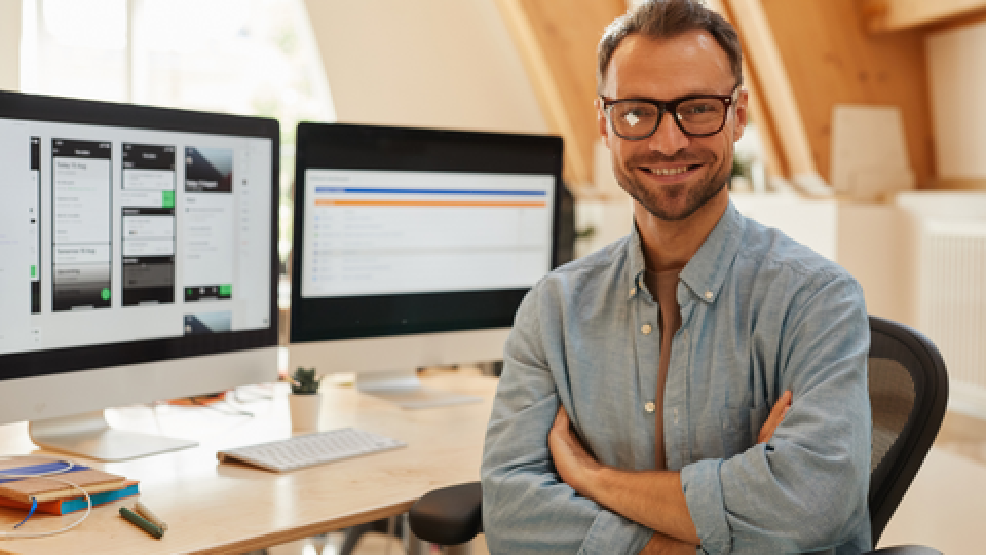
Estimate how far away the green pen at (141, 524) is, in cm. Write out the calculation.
Edges: (119, 508), (162, 535)
Actual size across the line of sight ~ 6.7 cm
Apparent size = sqrt((162 - 119)**2 + (535 - 508)**2) = 51 px
Focal length ~ 910 px
Distance from the camera = focal length * actual size / apparent size = 910 * 6.7 / 51 = 119.5 cm
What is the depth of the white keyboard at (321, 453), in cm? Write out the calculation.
Edges: (217, 454), (403, 443)
Actual size across the line of sight ~ 32.1 cm
Apparent size = sqrt((403 - 217)**2 + (454 - 443)**2) = 186 px
Distance from the camera = focal length * actual size / apparent size = 910 * 32.1 / 186 = 157.0 cm
